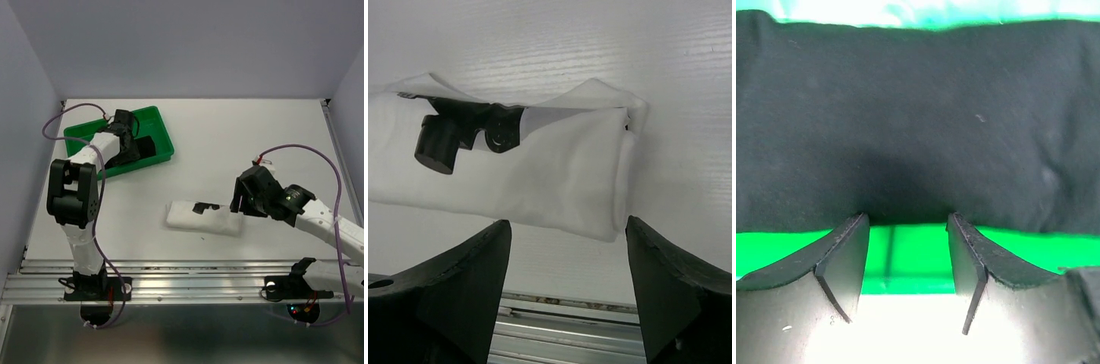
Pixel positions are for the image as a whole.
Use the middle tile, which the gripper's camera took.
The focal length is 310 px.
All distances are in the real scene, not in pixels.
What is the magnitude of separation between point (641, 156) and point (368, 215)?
0.296 metres

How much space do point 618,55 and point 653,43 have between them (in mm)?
26

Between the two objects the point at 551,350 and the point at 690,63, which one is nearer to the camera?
the point at 690,63

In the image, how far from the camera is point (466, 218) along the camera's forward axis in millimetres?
310

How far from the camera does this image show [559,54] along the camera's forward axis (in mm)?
238

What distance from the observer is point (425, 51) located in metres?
0.275

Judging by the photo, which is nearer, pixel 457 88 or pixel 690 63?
pixel 690 63

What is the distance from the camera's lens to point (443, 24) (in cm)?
26.3

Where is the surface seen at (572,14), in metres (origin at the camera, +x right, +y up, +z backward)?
(0.017, 0.123, -0.228)

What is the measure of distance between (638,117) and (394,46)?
0.221 meters

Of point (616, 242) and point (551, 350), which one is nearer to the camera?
point (616, 242)

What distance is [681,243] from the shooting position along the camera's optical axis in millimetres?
245

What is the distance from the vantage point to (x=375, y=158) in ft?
0.893

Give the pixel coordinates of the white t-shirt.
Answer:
(507, 176)

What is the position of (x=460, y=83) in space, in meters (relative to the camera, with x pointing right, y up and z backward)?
(-0.076, 0.084, -0.273)

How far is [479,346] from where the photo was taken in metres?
0.107

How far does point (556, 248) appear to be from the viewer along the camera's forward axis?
0.286 m
